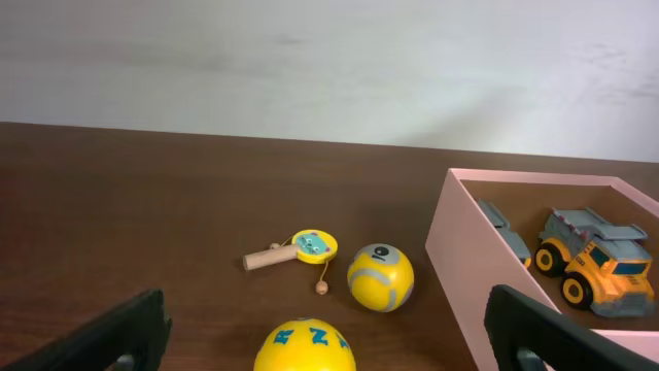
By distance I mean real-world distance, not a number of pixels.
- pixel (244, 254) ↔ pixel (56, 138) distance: 423 millimetres
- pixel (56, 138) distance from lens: 532 millimetres
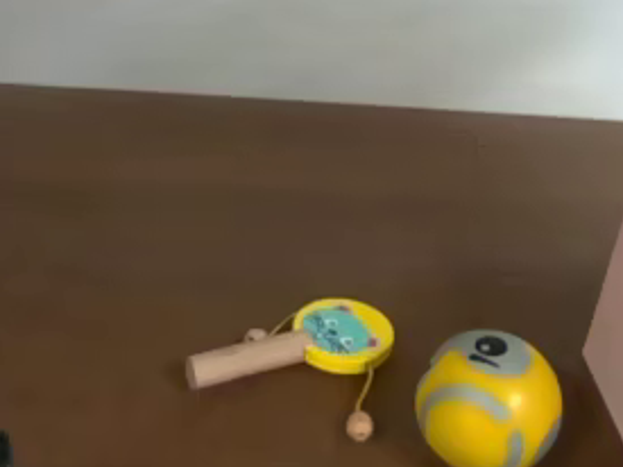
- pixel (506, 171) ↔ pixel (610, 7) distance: 172 millimetres
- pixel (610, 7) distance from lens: 565 millimetres
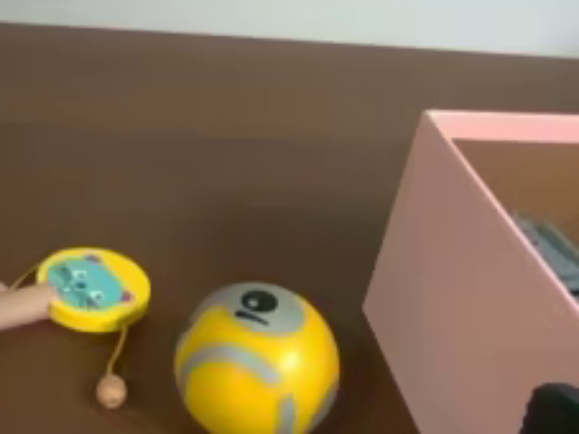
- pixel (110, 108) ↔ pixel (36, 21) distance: 135 millimetres
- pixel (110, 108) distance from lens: 497 millimetres
